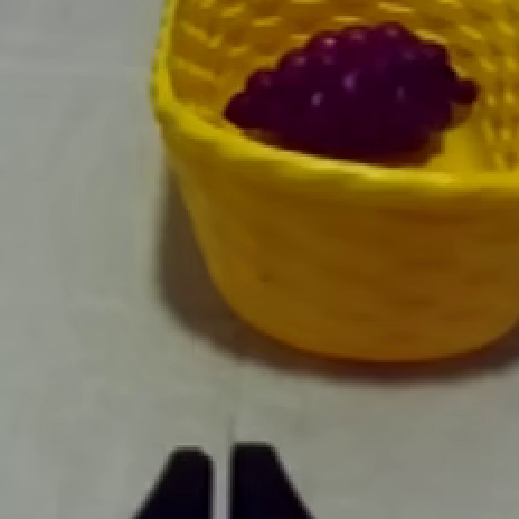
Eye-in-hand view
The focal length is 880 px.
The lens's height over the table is 25.9 centimetres.
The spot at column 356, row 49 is 5.4 centimetres above the table.
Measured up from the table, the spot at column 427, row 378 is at 0.0 centimetres.
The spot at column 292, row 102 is 3.4 centimetres above the table.
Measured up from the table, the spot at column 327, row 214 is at 8.5 centimetres.
